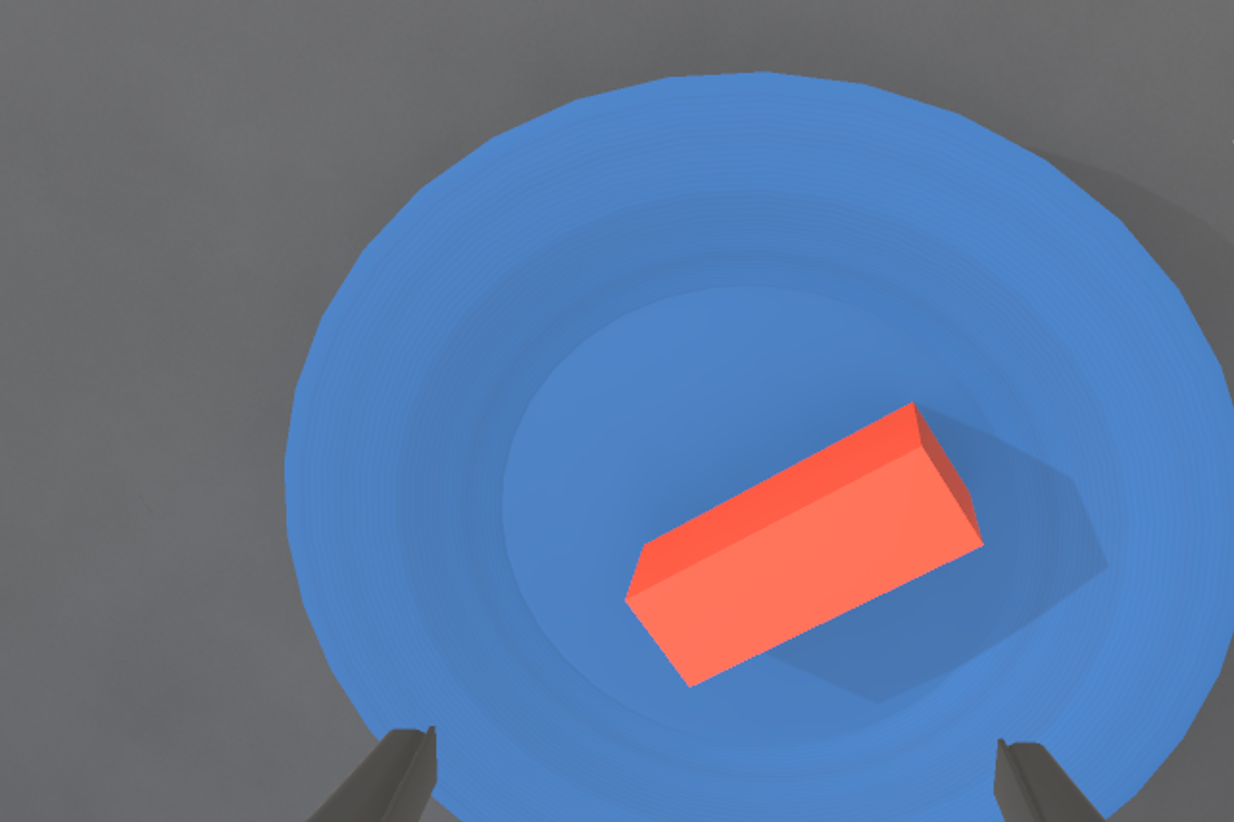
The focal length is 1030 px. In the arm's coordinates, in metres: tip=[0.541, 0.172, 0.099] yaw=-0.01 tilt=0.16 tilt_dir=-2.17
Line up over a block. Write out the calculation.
Block: at (804, 546)
Going straight down, the gripper lands at: (760, 479)
Gap right in the picture ≈ 0.010 m
Gap up in the picture ≈ -0.002 m
Picture right, in the arm's axes = (cos(yaw), sin(yaw)) = (cos(-0.01), sin(-0.01)) = (1.000, -0.010)
Picture up, in the arm's axes = (-sin(yaw), cos(yaw)) = (0.010, 1.000)
Move = gap right × picture right + gap up × picture up = 0.010 × (1.000, -0.010) + (-0.002) × (0.010, 1.000) = (0.010, -0.002) m
Goal = tip + move = (0.541, 0.172) + (0.010, -0.002) = (0.551, 0.170) m
Length of the move = √(0.010² + (-0.002)²) = 0.010 m
Lined up before moving (within 0.02 m)? 0.010 < 0.02, so yes
